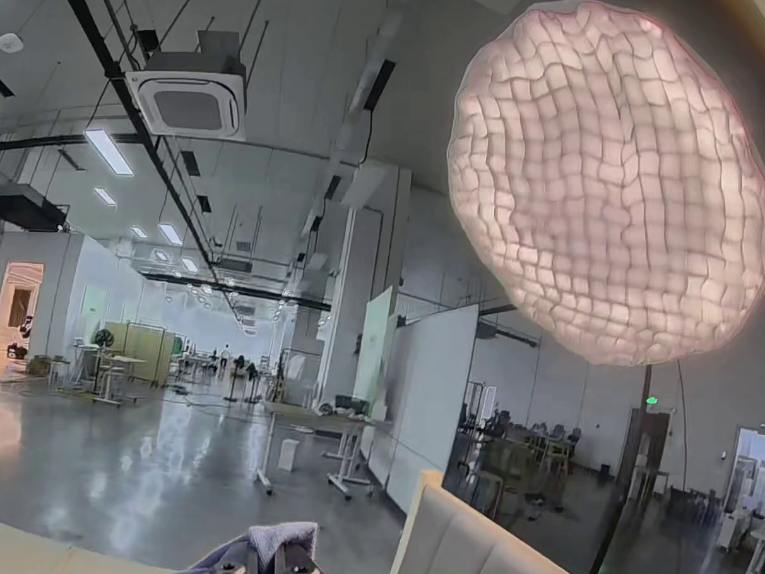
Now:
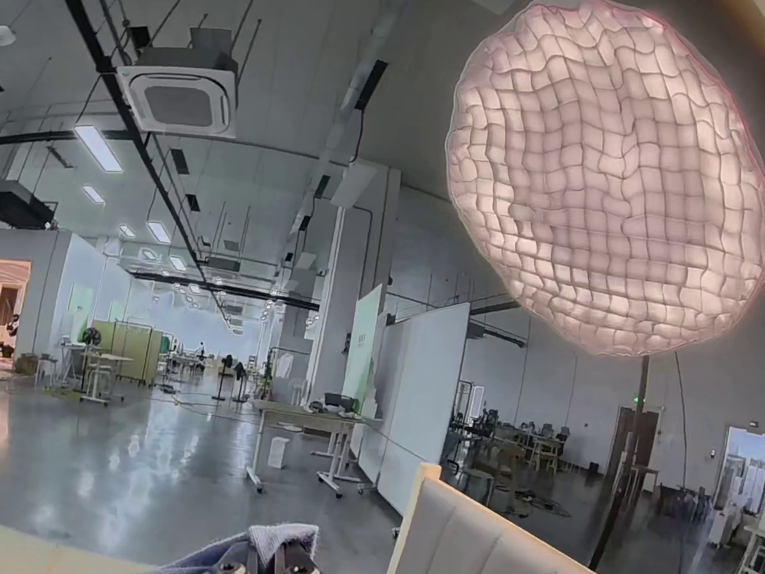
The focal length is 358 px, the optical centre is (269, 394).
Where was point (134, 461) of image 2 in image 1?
[146, 462]
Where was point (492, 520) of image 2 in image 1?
[487, 529]
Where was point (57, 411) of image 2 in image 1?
[70, 412]
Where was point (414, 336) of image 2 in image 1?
[423, 338]
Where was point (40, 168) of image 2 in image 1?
[51, 171]
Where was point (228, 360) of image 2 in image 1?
[240, 361]
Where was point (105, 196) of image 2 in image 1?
[117, 198]
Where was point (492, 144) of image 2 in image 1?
[492, 153]
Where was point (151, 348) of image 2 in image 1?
[164, 349]
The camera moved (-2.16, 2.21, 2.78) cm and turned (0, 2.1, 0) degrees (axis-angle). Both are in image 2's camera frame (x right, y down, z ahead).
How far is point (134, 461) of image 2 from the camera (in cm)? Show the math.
In image 1: (146, 462)
Lens distortion: too large to triangulate
Estimated depth ≈ 309.0 cm
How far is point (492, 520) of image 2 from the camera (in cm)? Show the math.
In image 1: (487, 529)
Lens distortion: too large to triangulate
Estimated depth ≈ 62.2 cm
